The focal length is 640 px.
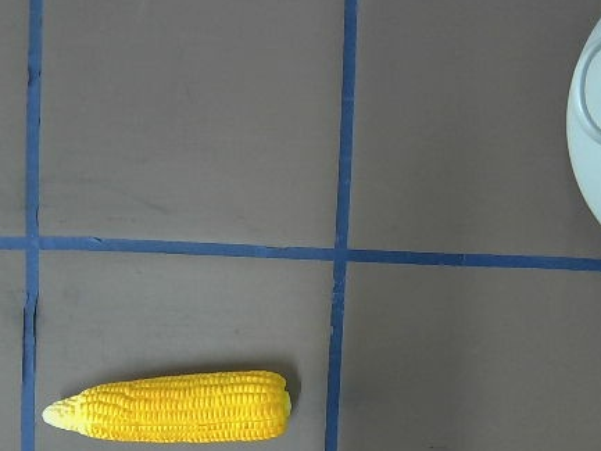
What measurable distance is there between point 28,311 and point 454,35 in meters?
0.39

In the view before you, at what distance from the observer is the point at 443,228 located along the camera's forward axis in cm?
49.9

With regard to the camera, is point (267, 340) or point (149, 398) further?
point (267, 340)

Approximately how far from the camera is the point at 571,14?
0.49 metres

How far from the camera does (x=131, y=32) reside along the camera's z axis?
50.4 centimetres

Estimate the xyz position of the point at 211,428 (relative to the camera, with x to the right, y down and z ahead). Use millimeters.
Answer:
(-64, 147, 461)

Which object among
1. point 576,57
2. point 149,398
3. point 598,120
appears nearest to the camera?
point 598,120

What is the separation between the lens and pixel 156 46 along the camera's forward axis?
503 millimetres

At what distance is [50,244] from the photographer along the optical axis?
19.95 inches

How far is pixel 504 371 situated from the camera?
19.65 inches

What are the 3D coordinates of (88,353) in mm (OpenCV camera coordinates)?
(-167, 101, 507)

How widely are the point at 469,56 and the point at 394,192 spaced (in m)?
0.12

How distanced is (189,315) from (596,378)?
0.33 metres

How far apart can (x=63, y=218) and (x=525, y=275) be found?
36.3cm

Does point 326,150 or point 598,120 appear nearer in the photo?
point 598,120

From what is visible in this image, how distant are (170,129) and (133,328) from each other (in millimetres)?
157

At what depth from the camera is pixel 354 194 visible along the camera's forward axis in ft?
1.64

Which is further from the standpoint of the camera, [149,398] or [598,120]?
[149,398]

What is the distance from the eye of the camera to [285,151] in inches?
19.76

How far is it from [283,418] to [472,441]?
0.516 ft

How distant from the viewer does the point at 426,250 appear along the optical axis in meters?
0.50

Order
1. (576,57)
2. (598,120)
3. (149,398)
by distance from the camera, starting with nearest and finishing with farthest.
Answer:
(598,120), (149,398), (576,57)

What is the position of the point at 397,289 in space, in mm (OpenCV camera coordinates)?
(76, 50, 501)
